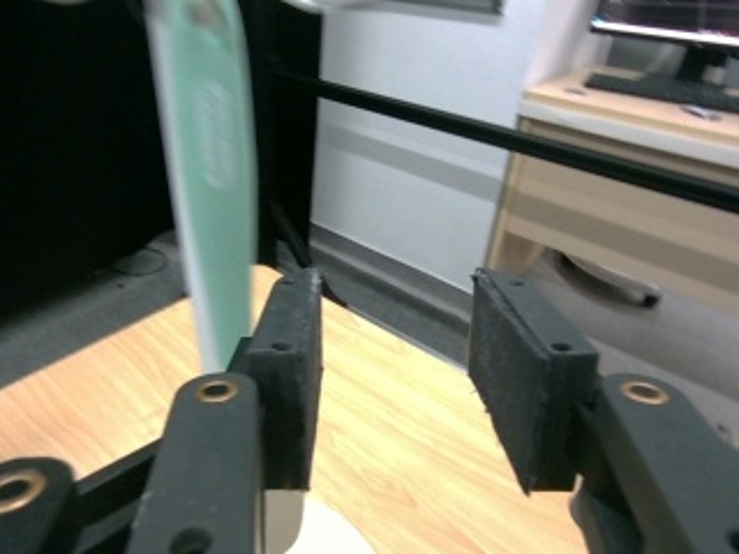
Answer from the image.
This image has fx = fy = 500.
> The monitor — depth (metres)?
Roughly 1.38 m
> How far is the spot at x=620, y=229 from the spot at x=728, y=513 (metres)?
Roughly 1.46 m
> Is the green handle nearer to the camera than the spot at x=483, y=234, or the other way round?
The green handle
> What's the as-the-crow-flies distance from the spot at x=606, y=335 to the spot at x=294, y=102 (metres)?
Roughly 1.27 m
